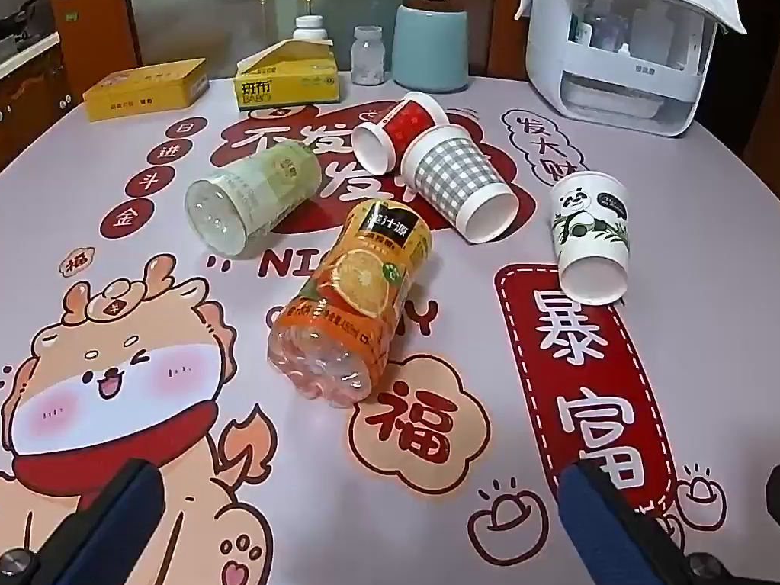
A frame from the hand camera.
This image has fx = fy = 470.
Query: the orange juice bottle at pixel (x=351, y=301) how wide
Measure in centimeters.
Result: about 5.6 centimeters
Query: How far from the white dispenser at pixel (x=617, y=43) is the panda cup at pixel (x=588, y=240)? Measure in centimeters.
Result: about 40.8 centimeters
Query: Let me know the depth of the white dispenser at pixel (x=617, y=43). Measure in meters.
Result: about 0.464 meters
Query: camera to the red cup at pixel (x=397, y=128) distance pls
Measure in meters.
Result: about 0.402 meters
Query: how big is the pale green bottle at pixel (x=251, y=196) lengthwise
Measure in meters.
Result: about 0.117 meters
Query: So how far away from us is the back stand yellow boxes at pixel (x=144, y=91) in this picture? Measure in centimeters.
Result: about 56.8 centimeters
